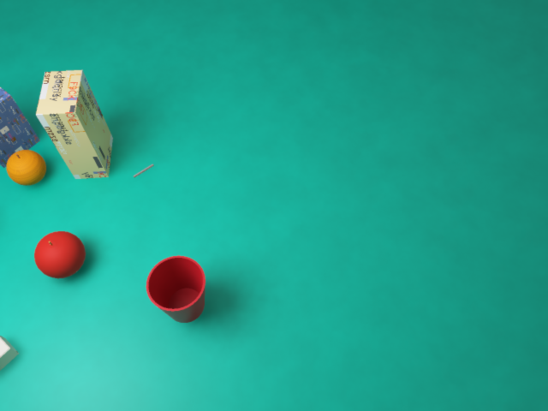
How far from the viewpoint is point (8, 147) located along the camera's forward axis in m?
0.882

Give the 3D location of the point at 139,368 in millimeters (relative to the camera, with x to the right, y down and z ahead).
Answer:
(-191, 233, 721)

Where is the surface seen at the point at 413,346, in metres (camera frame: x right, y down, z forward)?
(0.204, 0.205, 0.736)

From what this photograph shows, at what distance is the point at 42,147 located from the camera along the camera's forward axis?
922 millimetres

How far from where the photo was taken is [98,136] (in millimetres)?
847

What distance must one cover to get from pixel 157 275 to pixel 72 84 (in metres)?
0.322

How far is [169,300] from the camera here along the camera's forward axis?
76.8 centimetres

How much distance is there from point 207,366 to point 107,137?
440mm

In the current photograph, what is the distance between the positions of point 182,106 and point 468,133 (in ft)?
1.772

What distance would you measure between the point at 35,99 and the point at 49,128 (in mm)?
263

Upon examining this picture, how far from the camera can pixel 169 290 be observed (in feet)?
2.496

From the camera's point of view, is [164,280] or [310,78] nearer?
[164,280]

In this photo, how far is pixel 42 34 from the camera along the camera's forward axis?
1.075 metres

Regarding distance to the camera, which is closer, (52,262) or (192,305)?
(192,305)

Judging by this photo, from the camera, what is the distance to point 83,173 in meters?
0.873

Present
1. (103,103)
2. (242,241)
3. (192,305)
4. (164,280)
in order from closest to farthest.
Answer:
(192,305), (164,280), (242,241), (103,103)

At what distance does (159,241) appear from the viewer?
0.824 m

